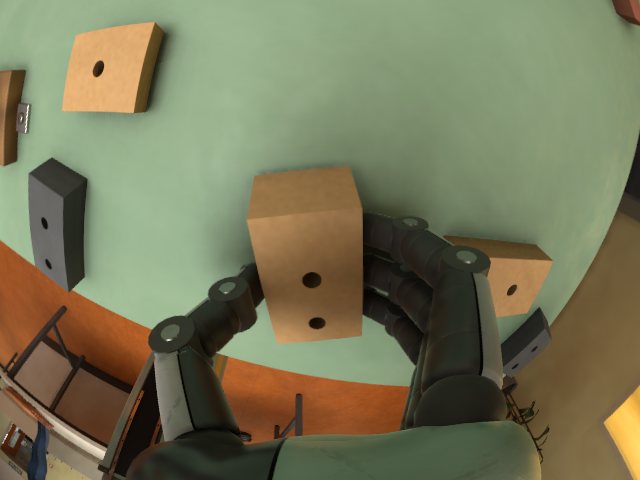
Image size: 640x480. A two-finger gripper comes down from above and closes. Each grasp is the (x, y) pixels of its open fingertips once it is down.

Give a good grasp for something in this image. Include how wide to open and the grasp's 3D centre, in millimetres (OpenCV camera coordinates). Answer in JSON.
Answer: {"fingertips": [[106, 129], [130, 15]], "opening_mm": 71, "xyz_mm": [-115, -95, 88]}

